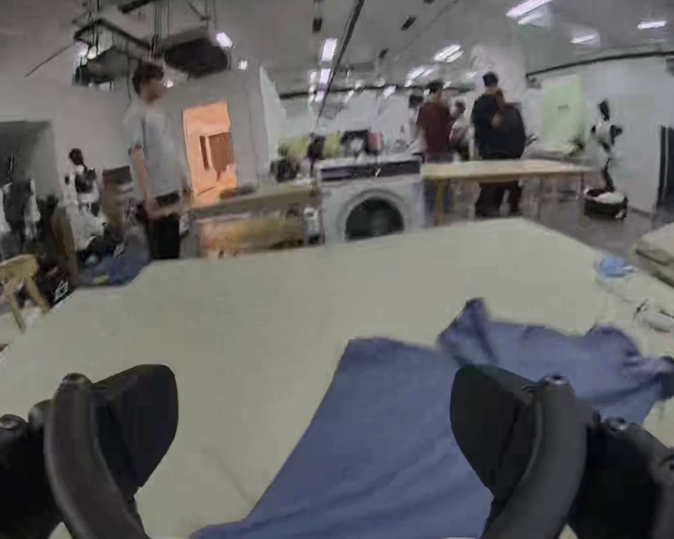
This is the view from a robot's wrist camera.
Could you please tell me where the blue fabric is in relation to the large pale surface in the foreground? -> The blue fabric is lying on top of the large pale surface.
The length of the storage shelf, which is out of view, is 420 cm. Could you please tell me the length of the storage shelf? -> The storage shelf is 420 cm long.
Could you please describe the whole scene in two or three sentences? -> A blue piece of fabric lies on a large pale table, with two dark gripper parts visible at the lower left and lower right. Behind the table is a busy indoor workspace with a white front-loading washing machine, other tables and several people standing. Bright lights are fixed along the ceiling.
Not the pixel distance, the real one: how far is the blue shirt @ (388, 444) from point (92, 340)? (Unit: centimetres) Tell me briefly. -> Just about 70.8 centimetres.
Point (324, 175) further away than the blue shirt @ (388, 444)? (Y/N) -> Y
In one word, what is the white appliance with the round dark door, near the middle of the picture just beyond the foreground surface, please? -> Washer
